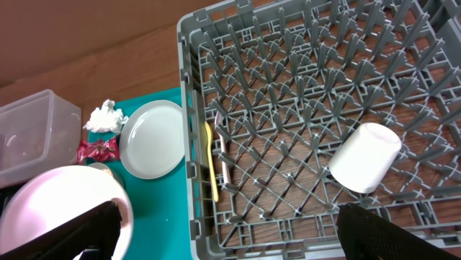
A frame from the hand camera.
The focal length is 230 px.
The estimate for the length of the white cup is 0.102 meters.
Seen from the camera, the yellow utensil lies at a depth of 0.478 meters.
